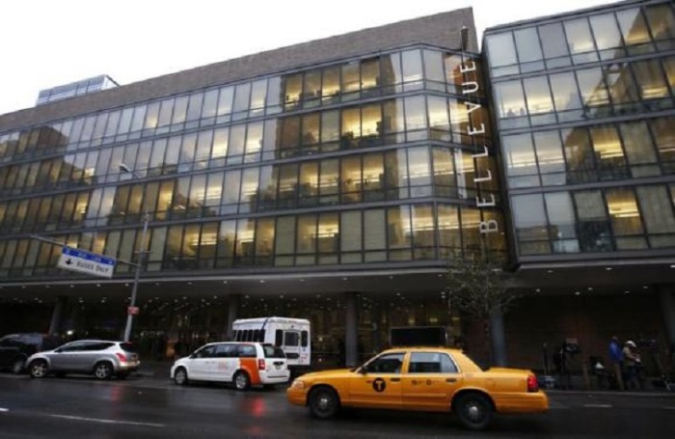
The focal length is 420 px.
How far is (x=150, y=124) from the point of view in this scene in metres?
31.9

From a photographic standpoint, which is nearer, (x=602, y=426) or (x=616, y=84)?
(x=602, y=426)

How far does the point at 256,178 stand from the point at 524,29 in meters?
18.3

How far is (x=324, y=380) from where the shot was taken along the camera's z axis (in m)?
9.84

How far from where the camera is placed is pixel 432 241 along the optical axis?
21.8 meters

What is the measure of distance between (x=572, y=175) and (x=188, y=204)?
22597 mm

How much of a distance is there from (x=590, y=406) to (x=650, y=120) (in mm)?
16146

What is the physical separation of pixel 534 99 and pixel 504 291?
1078 centimetres

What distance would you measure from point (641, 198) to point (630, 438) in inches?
629

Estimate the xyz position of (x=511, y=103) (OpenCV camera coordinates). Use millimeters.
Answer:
(9724, -6465, 23688)

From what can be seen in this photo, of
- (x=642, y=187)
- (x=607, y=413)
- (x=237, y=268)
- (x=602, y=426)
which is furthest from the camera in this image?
(x=237, y=268)

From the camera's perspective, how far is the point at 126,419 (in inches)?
371

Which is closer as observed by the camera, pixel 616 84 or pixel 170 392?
pixel 170 392

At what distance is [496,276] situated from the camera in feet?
63.3

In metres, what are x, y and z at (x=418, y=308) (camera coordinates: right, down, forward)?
(5.72, 6.30, 30.11)

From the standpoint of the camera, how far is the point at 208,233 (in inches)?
1044

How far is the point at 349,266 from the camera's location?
893 inches

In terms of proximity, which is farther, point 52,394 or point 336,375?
point 52,394

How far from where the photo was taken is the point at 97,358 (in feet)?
60.8

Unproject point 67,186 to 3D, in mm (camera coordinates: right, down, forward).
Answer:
(-20733, -2513, 32500)

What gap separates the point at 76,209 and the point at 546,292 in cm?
3268

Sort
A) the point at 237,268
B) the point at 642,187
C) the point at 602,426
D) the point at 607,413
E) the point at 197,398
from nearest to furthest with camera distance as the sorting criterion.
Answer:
the point at 602,426 → the point at 607,413 → the point at 197,398 → the point at 642,187 → the point at 237,268

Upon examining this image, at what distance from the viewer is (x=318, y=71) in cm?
2855
